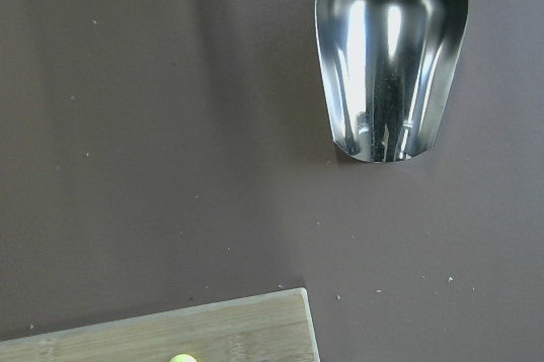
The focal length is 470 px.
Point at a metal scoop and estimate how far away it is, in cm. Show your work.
Position in the image: (391, 53)
Endpoints: (318, 51), (460, 51)
Size in pixels = 460 - 318 = 142 px
Real size ≈ 9.2 cm
Depth = focal length × real size / size in pixels = 470 × 9.2 / 142 = 30.5 cm
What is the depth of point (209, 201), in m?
0.340
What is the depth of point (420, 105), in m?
0.312
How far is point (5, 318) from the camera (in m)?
0.346
